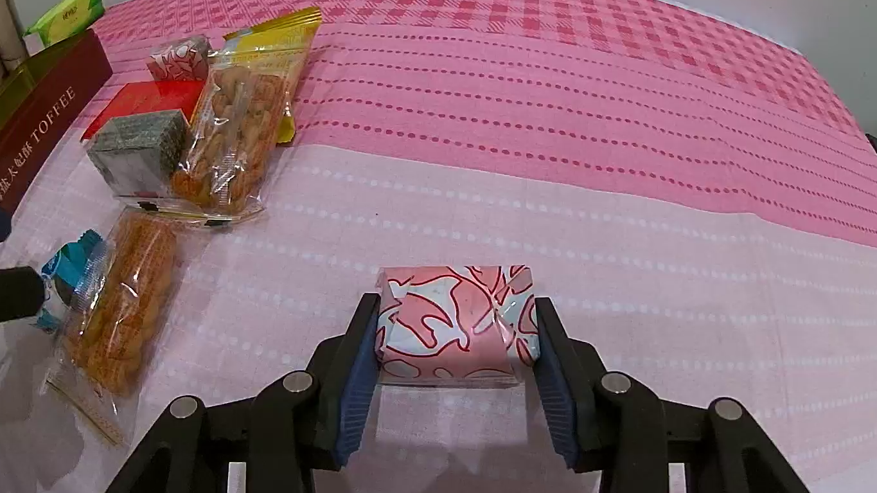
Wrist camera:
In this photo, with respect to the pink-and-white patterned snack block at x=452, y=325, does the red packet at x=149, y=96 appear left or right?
left
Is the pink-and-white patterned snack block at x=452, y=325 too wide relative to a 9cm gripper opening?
nope
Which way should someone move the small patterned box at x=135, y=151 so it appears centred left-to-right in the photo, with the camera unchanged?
right
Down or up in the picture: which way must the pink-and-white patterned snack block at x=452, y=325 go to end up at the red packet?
up
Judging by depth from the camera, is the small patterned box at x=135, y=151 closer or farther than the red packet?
closer
